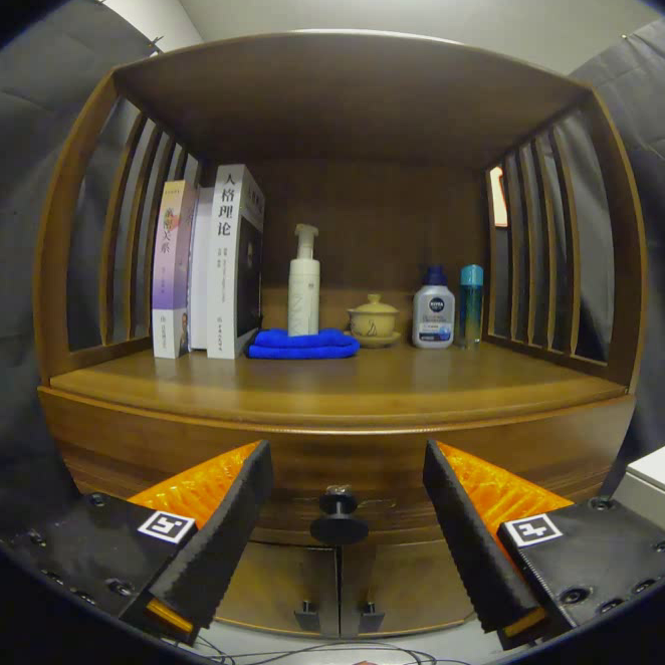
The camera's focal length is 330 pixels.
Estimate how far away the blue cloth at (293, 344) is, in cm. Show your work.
True size ≈ 12.5 cm
Opposite edges: (251, 345), (357, 343)
Apparent size = √((357 - 251)² + (345 - 343)²) = 106 px
Distance = focal length × true size / apparent size = 330 × 12.5 / 106 = 38.9 cm
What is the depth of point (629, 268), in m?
0.22
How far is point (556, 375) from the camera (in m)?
0.29
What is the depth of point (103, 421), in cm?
17.8
